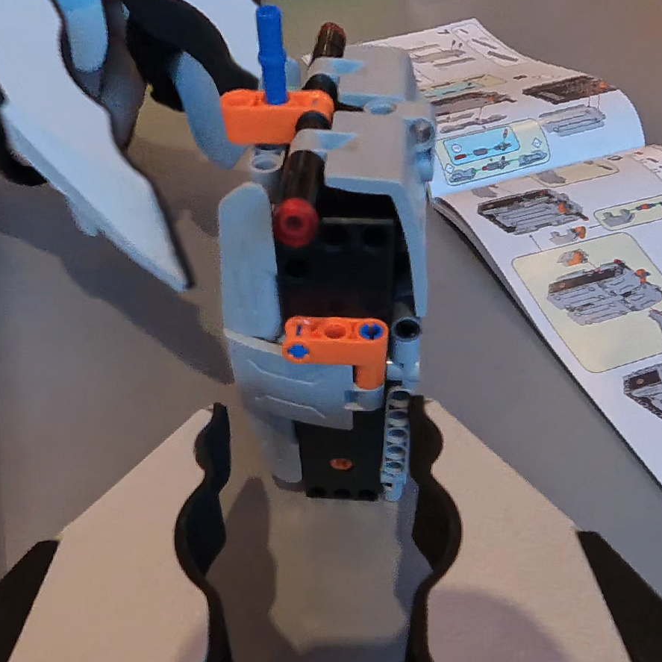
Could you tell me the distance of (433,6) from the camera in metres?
0.49

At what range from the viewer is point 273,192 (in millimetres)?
124

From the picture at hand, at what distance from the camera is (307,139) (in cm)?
12.5

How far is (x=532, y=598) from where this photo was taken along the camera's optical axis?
76mm

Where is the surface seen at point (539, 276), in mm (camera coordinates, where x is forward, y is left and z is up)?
(264, -87, 19)

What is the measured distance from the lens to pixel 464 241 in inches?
11.62

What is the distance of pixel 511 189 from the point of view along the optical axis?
1.006 feet

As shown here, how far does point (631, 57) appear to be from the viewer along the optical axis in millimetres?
423

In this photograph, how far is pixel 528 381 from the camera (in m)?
0.23

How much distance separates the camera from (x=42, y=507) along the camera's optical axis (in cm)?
19.3
